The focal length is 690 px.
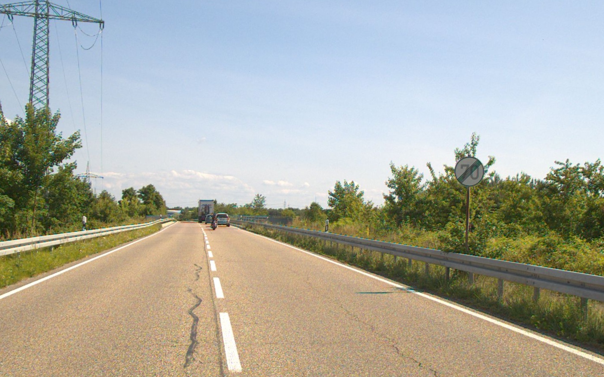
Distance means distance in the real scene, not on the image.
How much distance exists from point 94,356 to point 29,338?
4.93 ft

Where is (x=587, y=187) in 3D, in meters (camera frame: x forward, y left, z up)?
(25.87, -10.57, 0.04)

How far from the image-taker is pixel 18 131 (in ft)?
132

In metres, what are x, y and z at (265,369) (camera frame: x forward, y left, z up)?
(6.74, 0.36, -1.70)

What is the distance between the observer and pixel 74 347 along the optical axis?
7728 millimetres

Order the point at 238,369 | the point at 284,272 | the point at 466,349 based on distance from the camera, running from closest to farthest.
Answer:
the point at 238,369 → the point at 466,349 → the point at 284,272

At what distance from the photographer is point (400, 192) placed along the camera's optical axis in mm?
40159

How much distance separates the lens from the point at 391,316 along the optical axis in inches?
410

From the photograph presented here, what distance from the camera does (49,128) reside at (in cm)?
4148

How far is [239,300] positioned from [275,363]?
16.8 ft

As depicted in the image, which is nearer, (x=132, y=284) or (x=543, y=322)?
(x=543, y=322)

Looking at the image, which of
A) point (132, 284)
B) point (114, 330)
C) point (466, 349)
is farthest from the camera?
point (132, 284)

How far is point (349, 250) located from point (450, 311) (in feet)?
42.5

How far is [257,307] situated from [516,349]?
15.0 ft

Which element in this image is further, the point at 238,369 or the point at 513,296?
the point at 513,296

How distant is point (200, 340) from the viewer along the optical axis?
8.35 meters

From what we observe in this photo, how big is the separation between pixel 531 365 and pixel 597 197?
20962 mm

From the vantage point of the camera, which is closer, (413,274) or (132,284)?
(132,284)

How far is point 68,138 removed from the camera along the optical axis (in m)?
41.6

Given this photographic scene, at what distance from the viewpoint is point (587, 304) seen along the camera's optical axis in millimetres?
9272

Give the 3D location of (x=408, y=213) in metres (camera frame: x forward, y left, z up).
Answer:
(39.94, -6.13, -1.40)

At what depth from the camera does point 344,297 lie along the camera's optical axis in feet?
42.0

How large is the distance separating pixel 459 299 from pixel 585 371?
5.53 metres
